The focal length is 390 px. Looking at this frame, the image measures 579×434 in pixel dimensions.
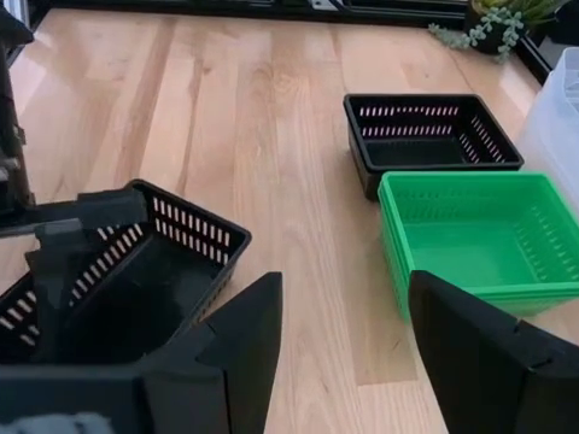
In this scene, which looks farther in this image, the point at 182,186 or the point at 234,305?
the point at 182,186

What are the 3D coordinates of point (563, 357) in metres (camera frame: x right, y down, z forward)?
(0.043, 0.022, 0.058)

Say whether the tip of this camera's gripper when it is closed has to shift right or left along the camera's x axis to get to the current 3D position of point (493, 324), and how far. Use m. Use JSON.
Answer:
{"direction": "right", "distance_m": 0.022}

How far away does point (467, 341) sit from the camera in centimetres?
7.3

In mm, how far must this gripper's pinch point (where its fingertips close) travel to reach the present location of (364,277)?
235

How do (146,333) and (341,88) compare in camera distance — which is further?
(341,88)

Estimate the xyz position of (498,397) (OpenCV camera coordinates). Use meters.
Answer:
(0.035, 0.030, 0.063)

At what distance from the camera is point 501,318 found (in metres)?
0.073

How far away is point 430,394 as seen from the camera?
277 mm

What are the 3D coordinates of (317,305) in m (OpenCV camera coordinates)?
(0.024, 0.072, 0.316)

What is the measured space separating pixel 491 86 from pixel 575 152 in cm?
24.8

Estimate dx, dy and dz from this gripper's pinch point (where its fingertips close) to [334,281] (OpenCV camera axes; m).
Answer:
(0.023, 0.036, 0.223)

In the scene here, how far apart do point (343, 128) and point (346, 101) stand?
7.0 cm

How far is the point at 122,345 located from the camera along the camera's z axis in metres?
0.286

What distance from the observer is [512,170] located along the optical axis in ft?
1.157

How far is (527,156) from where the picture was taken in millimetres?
406

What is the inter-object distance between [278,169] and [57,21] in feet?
1.424

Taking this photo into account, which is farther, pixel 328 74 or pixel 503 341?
pixel 328 74

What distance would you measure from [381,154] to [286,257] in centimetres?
17.1

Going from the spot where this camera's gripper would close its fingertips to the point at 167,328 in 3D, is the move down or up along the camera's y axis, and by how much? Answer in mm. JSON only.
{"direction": "down", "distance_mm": 64}

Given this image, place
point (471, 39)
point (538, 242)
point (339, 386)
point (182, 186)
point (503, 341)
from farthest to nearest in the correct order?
point (471, 39) → point (182, 186) → point (538, 242) → point (339, 386) → point (503, 341)

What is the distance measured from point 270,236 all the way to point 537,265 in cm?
23.6

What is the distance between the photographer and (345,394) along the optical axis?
0.899 feet

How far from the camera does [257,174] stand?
40.5 cm

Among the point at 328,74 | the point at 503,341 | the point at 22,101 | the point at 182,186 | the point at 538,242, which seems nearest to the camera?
the point at 503,341

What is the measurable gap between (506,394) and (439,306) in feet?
0.082

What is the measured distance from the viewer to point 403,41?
60.1 cm
